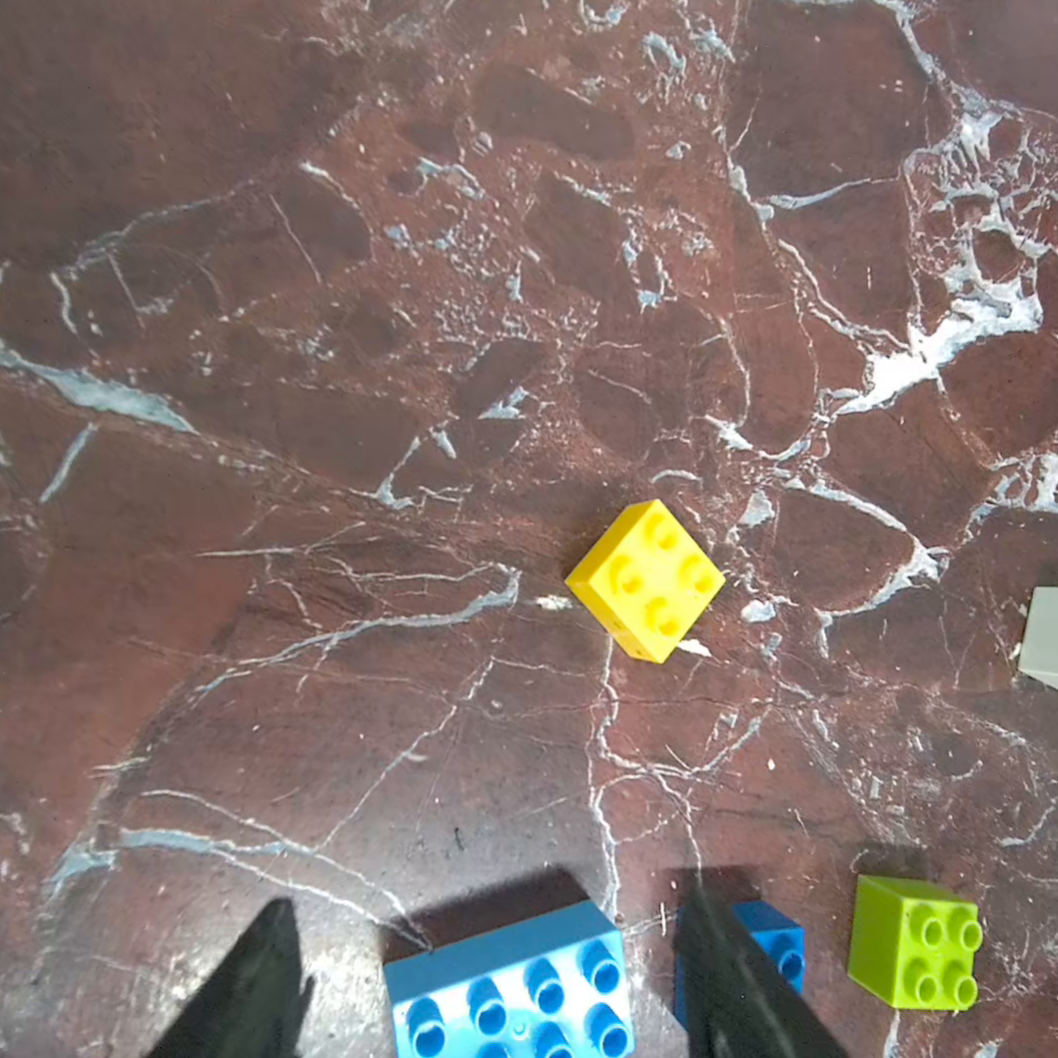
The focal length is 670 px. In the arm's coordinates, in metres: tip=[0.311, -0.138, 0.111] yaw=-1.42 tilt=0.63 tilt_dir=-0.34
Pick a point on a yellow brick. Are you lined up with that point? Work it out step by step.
Yellow brick: at (648, 581)
Where the gripper would land if lowered vertically: (376, 764)
Gap right in the image ≈ 0.072 m
Gap up in the image ≈ 0.047 m
Image right, in the arm's axes = (cos(yaw), sin(yaw)) = (cos(-1.42), sin(-1.42)) = (0.150, -0.989)
Image up, in the arm's axes = (-sin(yaw), cos(yaw)) = (0.989, 0.150)
Move = gap right * image right + gap up * image up = 0.072 * (0.150, -0.989) + 0.047 * (0.989, 0.150) = (0.057, -0.064) m
Target = tip + move = (0.311, -0.138) + (0.057, -0.064) = (0.368, -0.202) m
Distance to move = sqrt(0.057^2 + (-0.064)^2) = 0.086 m
Lined up (within 0.02 m)? 0.086 >= 0.02, so no
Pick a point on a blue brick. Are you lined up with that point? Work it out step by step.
Blue brick: at (509, 1006)
Where the gripper would land if lowered vertically: (376, 764)
Gap right in the image ≈ 0.032 m
Gap up in the image ≈ -0.056 m
Image right, in the arm's axes = (cos(yaw), sin(yaw)) = (cos(-1.42), sin(-1.42)) = (0.150, -0.989)
Image up, in the arm's axes = (-sin(yaw), cos(yaw)) = (0.989, 0.150)
Move = gap right * image right + gap up * image up = 0.032 * (0.150, -0.989) + (-0.056) * (0.989, 0.150) = (-0.051, -0.040) m
Target = tip + move = (0.311, -0.138) + (-0.051, -0.040) = (0.260, -0.178) m
Distance to move = sqrt((-0.051)^2 + (-0.040)^2) = 0.065 m
Lined up (within 0.02 m)? 0.065 >= 0.02, so no
